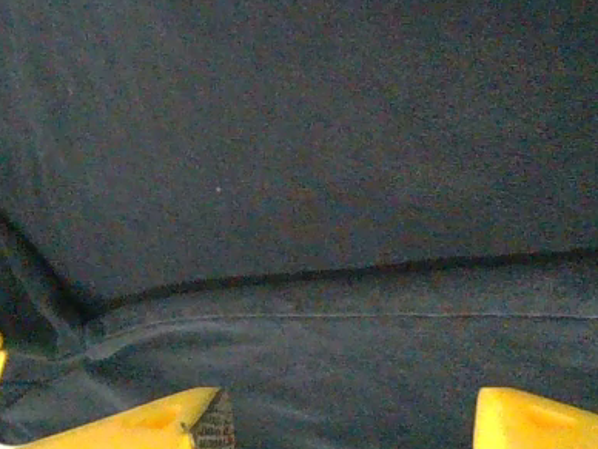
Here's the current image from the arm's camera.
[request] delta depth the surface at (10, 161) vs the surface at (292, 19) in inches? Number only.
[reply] 7.3
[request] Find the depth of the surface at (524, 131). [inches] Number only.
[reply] 6.0
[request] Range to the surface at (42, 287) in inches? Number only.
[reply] 15.1
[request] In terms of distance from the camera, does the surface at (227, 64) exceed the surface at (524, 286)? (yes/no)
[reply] yes
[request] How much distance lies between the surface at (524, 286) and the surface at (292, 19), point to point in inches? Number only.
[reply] 4.3
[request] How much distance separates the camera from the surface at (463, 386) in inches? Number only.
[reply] 7.6
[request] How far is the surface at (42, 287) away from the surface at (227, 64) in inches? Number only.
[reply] 8.9
